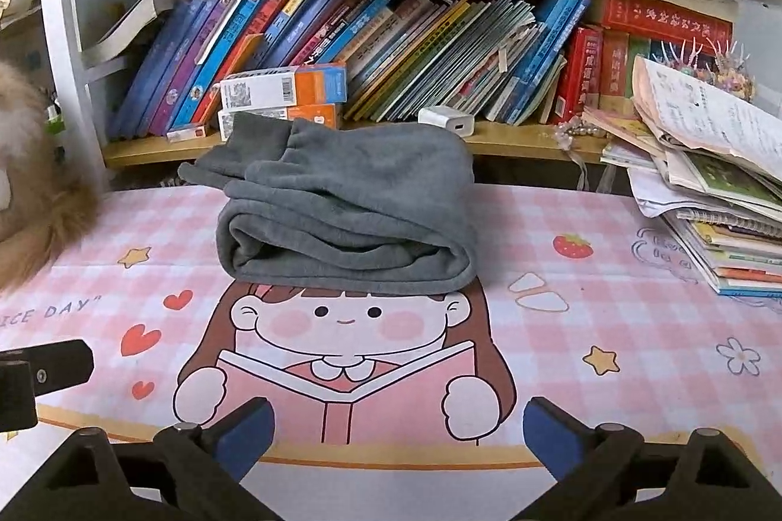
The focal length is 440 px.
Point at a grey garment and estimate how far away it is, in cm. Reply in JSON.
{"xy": [345, 211], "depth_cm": 29.4}
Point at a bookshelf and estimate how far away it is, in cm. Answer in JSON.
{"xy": [352, 58], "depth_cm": 47.7}
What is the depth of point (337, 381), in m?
0.259
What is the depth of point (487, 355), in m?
0.274
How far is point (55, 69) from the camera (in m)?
0.380
